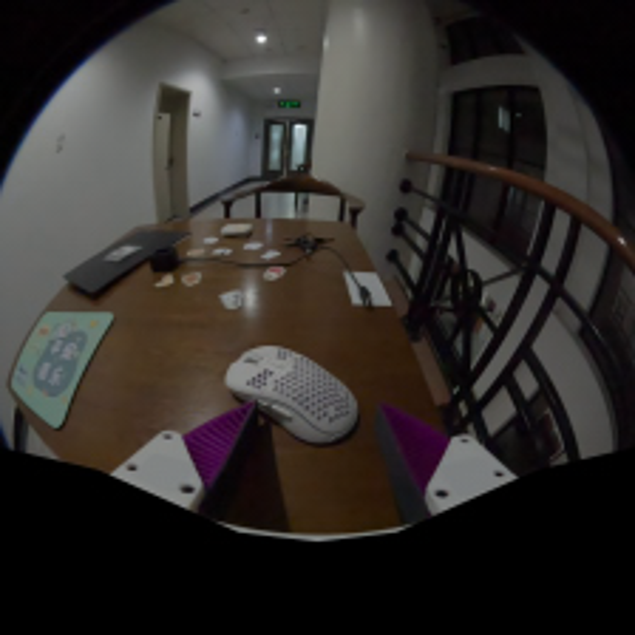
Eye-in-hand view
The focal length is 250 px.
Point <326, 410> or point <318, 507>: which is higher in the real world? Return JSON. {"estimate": "point <326, 410>"}
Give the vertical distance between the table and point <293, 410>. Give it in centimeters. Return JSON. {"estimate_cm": 3}
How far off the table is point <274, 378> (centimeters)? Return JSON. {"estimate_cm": 4}
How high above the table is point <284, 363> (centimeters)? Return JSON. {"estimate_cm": 4}
